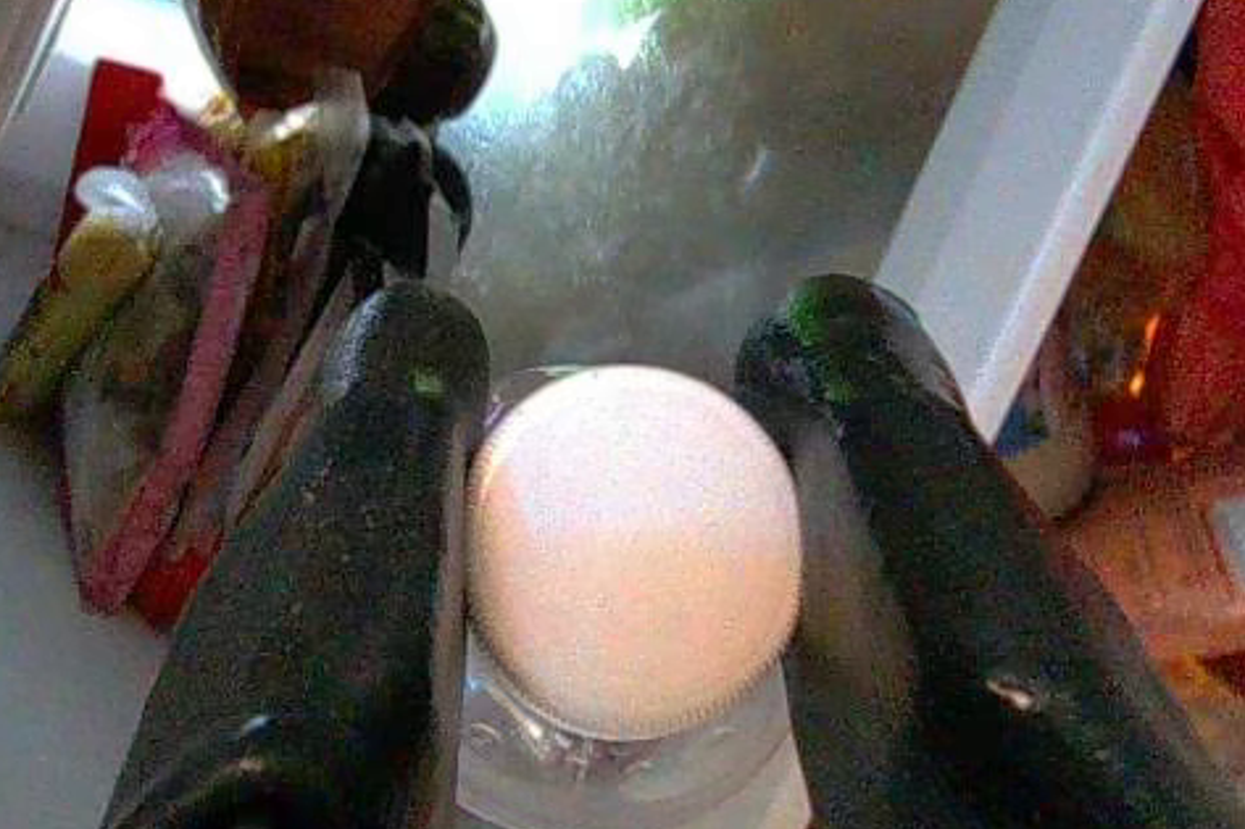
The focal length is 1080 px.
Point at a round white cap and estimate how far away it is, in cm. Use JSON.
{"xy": [635, 548], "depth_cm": 7.8}
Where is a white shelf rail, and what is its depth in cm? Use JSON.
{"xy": [1062, 114], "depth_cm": 18.4}
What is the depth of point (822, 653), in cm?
7.7
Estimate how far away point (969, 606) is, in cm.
6.1
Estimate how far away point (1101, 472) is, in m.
0.320
